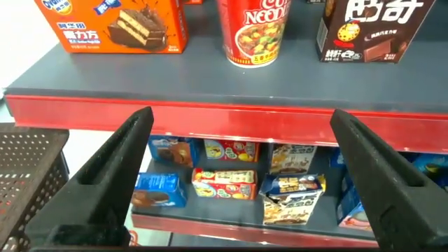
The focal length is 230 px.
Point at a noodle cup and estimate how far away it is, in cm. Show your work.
Pixel: (253, 31)
Edge pixels: (222, 33), (283, 33)
Span in pixels = 283 - 222 = 61 px
Physical span ~ 6.6 cm
Depth = focal length * physical span / span in pixels = 230 * 6.6 / 61 = 24.9 cm
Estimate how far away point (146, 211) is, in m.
0.55
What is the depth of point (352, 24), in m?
0.24
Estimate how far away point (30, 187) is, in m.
0.25
